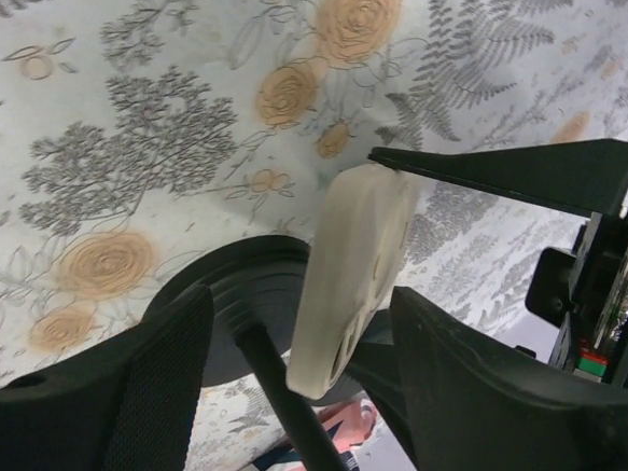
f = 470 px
The z-distance from the camera to the spot at <145, 167> is 17.7 centimetres.
The spot at <299, 277> appears at a camera distance of 25.7 centimetres.
From the lens, the spot at <359, 246> is about 13.8 centimetres away.
Between the spot at <162, 136> and the spot at <347, 210>, the one that lies farther from the camera is the spot at <162, 136>.
